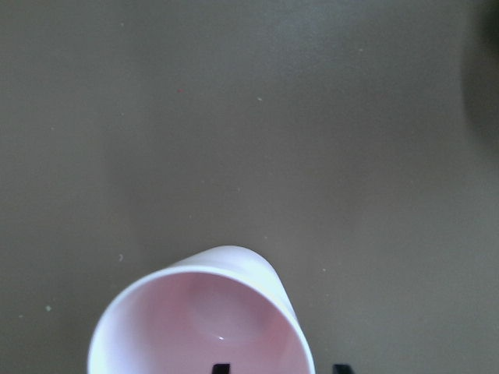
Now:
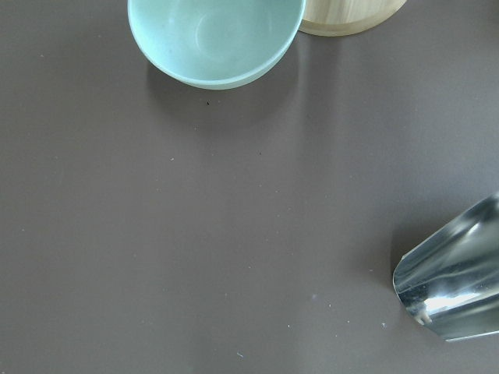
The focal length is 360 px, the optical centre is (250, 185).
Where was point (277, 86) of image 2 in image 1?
out of view
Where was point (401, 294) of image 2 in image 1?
out of view
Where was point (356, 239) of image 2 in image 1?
out of view
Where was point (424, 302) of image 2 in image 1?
out of view
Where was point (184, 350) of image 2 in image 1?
out of view
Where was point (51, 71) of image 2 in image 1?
[284, 126]
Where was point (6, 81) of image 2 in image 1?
[205, 153]
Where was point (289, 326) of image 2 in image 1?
out of view
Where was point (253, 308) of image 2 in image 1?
out of view
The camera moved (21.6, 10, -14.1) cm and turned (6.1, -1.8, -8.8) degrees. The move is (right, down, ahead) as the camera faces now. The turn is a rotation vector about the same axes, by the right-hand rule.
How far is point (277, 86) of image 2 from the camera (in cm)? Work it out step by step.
Match in image 1: out of view, so can't triangulate
Depth by eye ≈ 31.4 cm
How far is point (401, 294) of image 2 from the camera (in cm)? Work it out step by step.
Match in image 1: out of view, so can't triangulate
Depth by eye ≈ 28.5 cm
